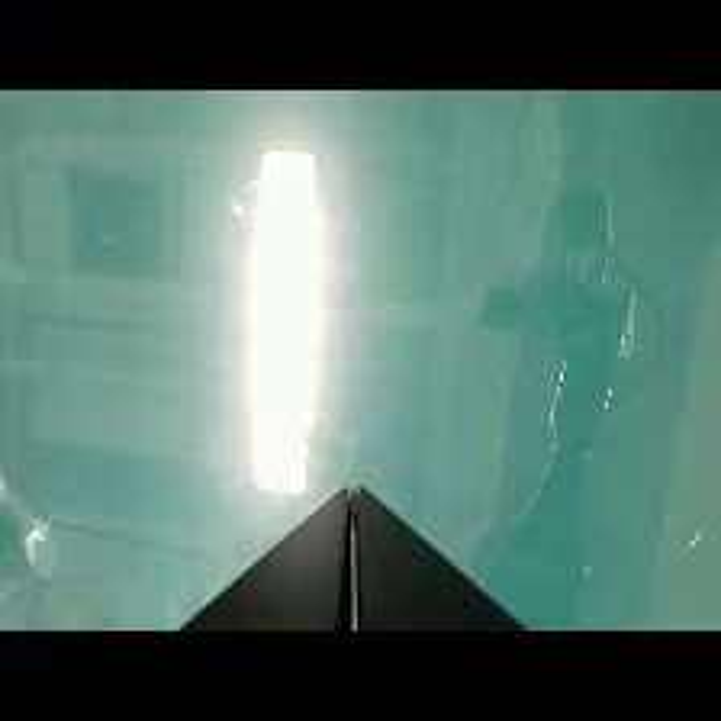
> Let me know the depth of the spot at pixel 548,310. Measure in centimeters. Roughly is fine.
Its depth is about 39 centimeters.
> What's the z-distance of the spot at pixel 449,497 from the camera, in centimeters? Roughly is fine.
It's about 42 centimeters away.
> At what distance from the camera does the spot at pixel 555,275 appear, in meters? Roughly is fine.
Roughly 0.39 meters from the viewpoint.
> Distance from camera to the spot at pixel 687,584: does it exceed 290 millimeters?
Yes.
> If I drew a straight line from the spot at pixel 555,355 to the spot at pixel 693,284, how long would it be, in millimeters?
Around 75 millimeters.
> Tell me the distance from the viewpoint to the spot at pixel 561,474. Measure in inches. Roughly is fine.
Approximately 16 inches.
